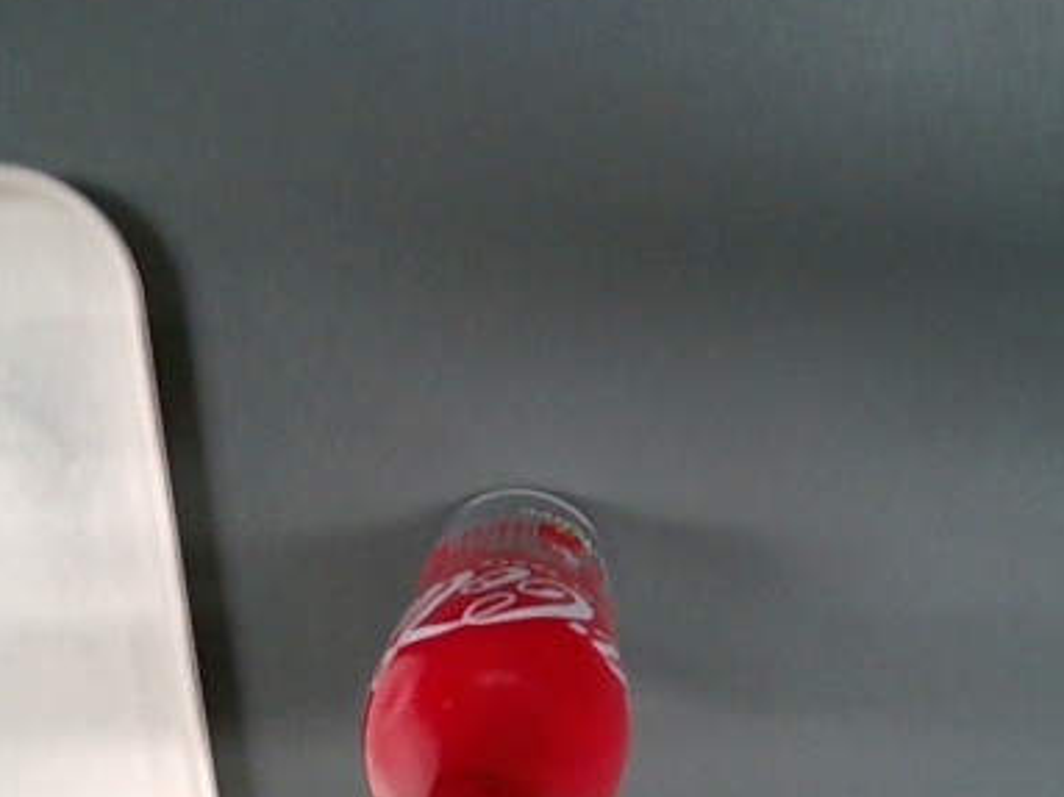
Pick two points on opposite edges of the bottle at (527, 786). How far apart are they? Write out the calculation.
Physical size ≈ 4.3 cm
Edges: (367, 785), (617, 788)
Apparent size = √((617 − 367)² + (788 − 785)²) = 250 px
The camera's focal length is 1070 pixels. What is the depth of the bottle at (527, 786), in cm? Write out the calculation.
Distance from the camera = focal length × physical size ÷ apparent size = 1070 × 4.3 ÷ 250 = 18.4 cm
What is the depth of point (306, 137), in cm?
27.7
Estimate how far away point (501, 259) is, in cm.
28.5
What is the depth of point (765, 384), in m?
0.294
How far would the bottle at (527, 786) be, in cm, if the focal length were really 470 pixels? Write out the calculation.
Distance from the camera = focal length × physical size ÷ apparent size = 470 × 4.3 ÷ 250 = 8.1 cm
